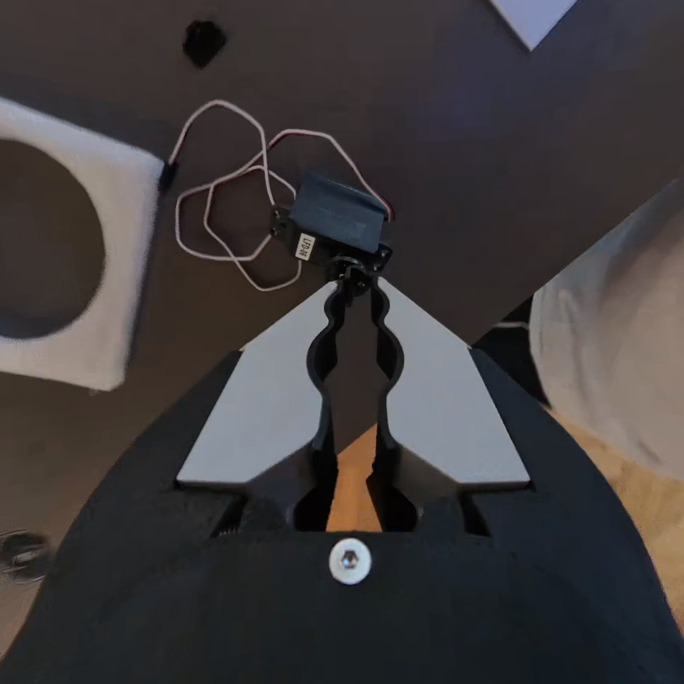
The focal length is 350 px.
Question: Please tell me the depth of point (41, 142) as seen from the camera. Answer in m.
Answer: 0.156 metres.

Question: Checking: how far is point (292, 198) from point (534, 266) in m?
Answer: 0.140 metres.

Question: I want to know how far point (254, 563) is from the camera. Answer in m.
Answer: 0.054 metres.

